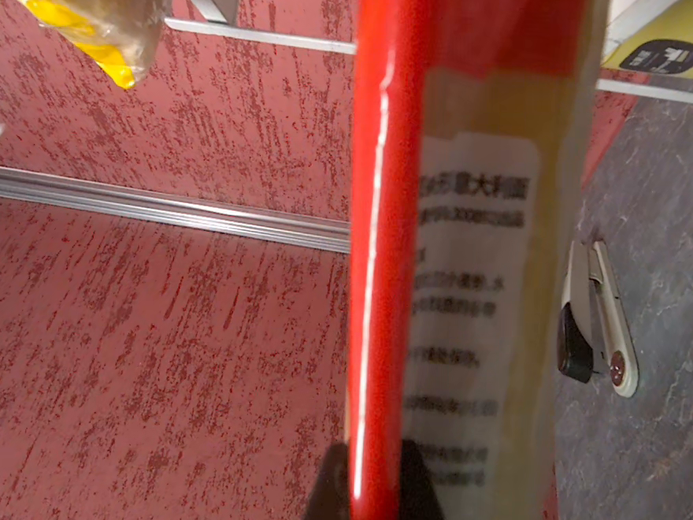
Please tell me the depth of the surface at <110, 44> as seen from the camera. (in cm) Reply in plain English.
Roughly 18.7 cm.

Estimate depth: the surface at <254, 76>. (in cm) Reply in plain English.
Looks like 60.1 cm.

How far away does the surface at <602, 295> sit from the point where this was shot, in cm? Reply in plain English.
Close to 53.5 cm.

